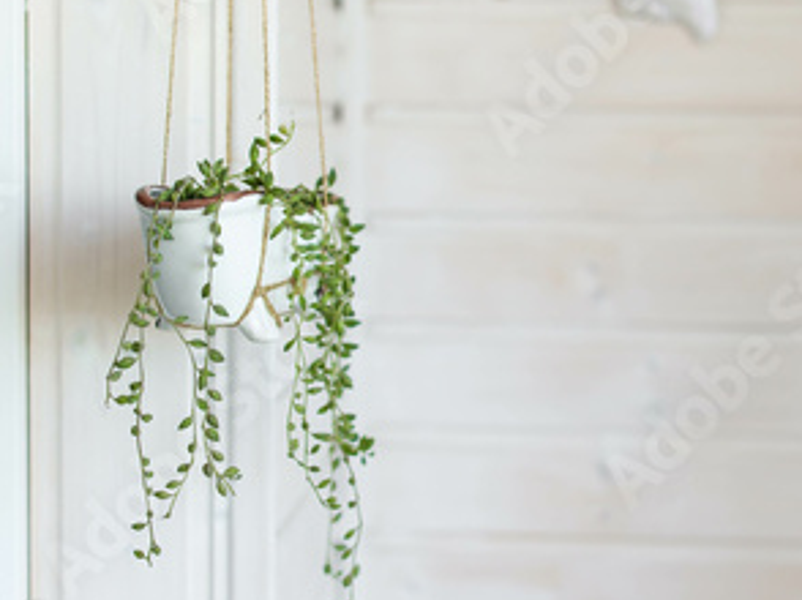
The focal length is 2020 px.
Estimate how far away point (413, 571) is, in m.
1.731
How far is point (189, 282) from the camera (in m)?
1.248
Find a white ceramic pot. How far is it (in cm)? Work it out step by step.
Position in the image: (227, 265)
Opposite edges: (140, 189), (279, 331)
Size in pixels = √((279 − 140)² + (331 − 189)²) = 199 px
Actual size ≈ 12.2 cm
Depth = focal length × actual size / size in pixels = 2020 × 12.2 / 199 = 123.8 cm
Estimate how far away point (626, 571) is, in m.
1.719
